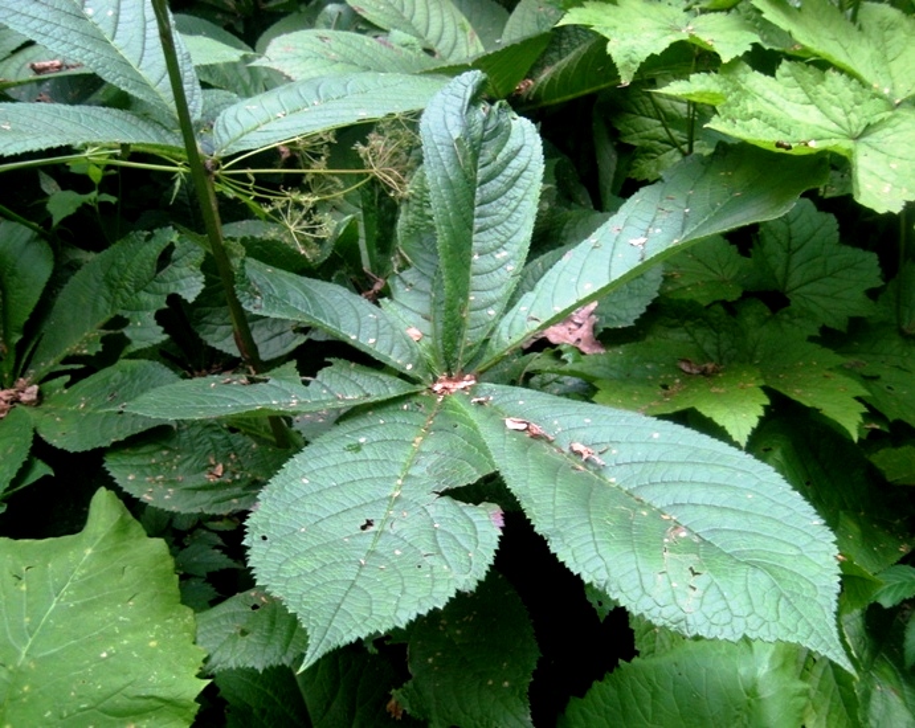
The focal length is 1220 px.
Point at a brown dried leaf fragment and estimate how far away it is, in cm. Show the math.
Pixel: (576, 331)
Endpoints: (529, 343), (593, 327)
Size in the image = √((593 - 529)² + (343 - 327)²) = 66 px
Real size ≈ 5.1 cm
Distance from the camera = focal length × real size / size in the image = 1220 × 5.1 / 66 = 94.3 cm
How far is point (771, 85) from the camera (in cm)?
87.3
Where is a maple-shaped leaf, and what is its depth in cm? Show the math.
Pixel: (722, 369)
Endpoints: (555, 369), (865, 391)
Size in the image = √((865 - 555)² + (391 - 369)²) = 311 px
Real size ≈ 22.5 cm
Distance from the camera = focal length × real size / size in the image = 1220 × 22.5 / 311 = 88.3 cm
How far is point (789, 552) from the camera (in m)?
0.670
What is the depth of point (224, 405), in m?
0.765
